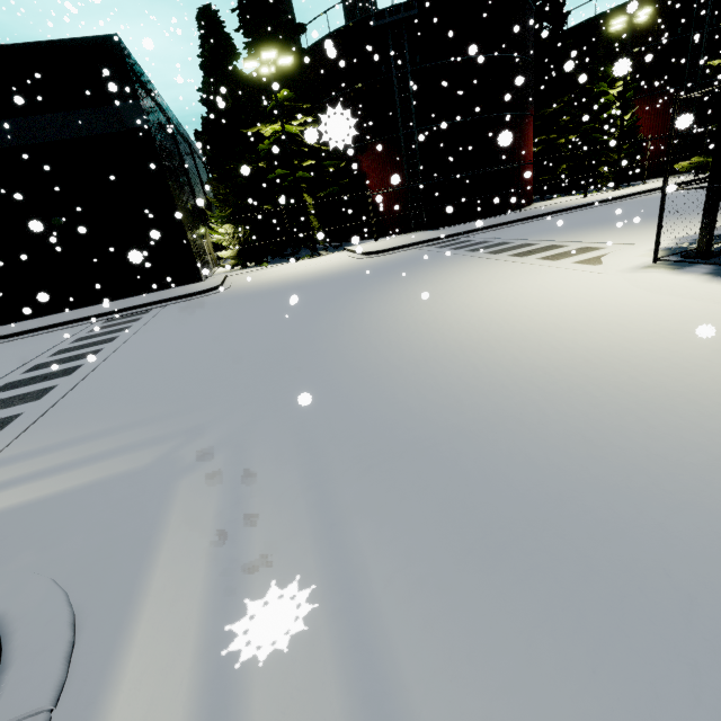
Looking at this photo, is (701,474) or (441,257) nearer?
(701,474)

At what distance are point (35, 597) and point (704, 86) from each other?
43.0 meters

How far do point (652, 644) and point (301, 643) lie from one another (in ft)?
6.52

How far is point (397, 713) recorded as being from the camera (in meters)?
1.88

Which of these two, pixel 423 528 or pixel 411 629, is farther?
pixel 423 528

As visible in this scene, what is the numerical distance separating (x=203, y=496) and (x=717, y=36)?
128 ft

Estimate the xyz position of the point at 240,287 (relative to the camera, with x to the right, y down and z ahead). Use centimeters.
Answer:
(-565, -342, 1697)

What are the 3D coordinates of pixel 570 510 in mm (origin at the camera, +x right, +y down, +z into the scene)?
(1623, 1162, 2785)

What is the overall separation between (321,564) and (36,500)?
378 centimetres

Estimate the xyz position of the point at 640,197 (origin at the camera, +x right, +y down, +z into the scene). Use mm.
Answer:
(15956, -9278, 20547)

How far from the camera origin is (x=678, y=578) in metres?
2.21

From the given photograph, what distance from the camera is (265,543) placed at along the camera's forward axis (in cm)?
304

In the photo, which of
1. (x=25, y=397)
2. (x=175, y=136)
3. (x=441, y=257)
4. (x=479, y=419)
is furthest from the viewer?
(x=175, y=136)

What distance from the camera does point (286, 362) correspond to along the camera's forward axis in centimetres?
686

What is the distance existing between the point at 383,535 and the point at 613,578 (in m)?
1.54

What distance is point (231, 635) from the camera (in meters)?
2.39

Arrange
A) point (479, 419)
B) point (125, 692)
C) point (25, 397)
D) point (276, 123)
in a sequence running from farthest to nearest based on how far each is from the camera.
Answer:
1. point (276, 123)
2. point (25, 397)
3. point (479, 419)
4. point (125, 692)

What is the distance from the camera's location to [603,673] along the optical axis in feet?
6.14

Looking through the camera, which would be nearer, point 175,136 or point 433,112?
point 433,112

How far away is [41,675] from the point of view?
90.7 inches

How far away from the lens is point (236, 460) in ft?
13.8

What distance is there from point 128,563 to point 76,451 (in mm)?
2941

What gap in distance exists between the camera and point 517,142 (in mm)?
24781
